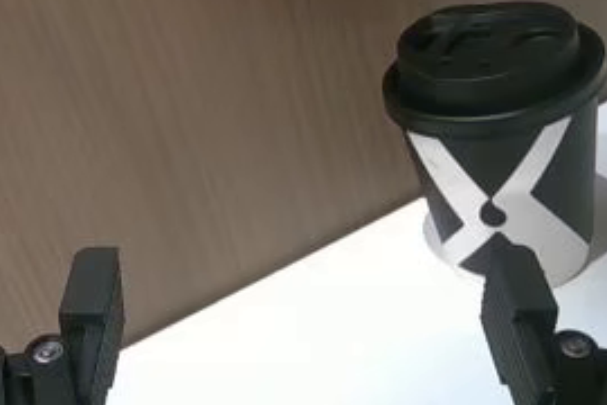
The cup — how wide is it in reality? ~0.076 m
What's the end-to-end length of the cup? ~0.117 m
